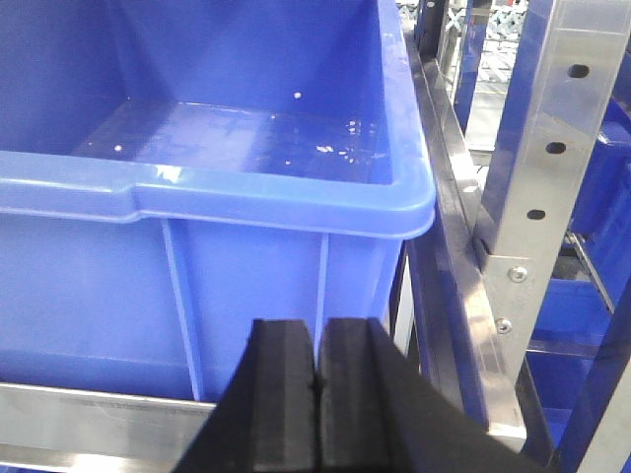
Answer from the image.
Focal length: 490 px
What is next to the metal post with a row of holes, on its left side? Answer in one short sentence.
A metal rail is next to the post, with the large blue bin beyond it.

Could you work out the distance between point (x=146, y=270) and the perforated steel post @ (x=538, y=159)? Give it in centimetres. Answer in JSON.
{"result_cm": 25.7}

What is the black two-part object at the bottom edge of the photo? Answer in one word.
Gripper

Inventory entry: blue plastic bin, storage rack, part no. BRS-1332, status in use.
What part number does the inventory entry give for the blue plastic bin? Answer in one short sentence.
The part number is BRS-1332.

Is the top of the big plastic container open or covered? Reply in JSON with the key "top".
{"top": "open"}

